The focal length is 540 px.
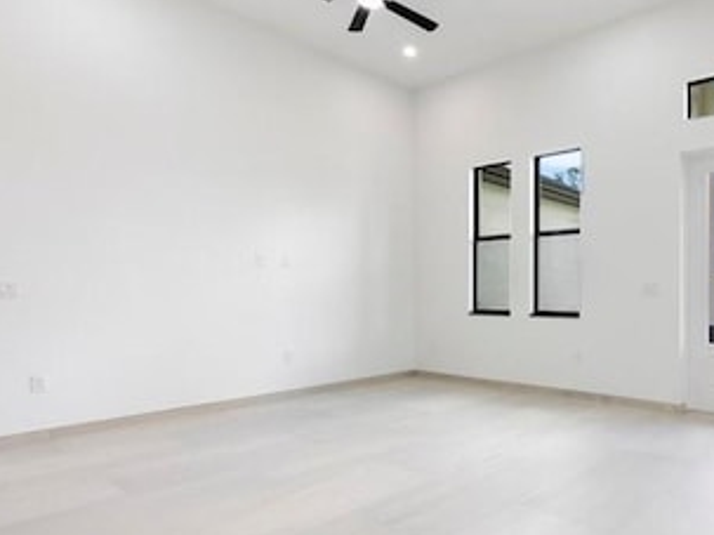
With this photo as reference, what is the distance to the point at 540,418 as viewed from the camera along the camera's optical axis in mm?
4587

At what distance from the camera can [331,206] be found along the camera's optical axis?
21.9 ft

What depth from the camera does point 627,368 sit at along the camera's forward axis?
4.82 m

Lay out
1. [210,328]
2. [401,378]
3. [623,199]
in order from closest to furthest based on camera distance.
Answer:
1. [623,199]
2. [210,328]
3. [401,378]

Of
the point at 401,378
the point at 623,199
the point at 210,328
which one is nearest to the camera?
the point at 623,199

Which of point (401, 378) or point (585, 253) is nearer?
point (585, 253)

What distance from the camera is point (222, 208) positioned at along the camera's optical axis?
19.4ft

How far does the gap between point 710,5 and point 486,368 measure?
14.7 feet

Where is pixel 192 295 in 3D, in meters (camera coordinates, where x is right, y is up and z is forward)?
(-1.41, -0.29, 5.72)

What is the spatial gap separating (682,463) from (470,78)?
5.23 meters

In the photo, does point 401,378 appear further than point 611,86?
Yes

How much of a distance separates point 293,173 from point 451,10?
2408 mm

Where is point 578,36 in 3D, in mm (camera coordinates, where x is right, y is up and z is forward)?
(2428, 2498, 5473)

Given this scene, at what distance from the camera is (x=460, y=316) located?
266 inches

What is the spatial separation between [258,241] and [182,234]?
731 millimetres

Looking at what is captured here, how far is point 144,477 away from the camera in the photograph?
3807 millimetres

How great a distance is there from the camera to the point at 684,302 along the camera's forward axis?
4.42m

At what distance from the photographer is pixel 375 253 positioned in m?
7.03

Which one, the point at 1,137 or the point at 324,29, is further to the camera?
the point at 324,29

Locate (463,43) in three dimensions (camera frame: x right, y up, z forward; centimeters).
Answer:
(127, 250, 603)

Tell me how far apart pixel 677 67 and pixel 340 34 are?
11.6ft

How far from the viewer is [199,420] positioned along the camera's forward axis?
538 centimetres

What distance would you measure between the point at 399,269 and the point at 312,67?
8.55 ft
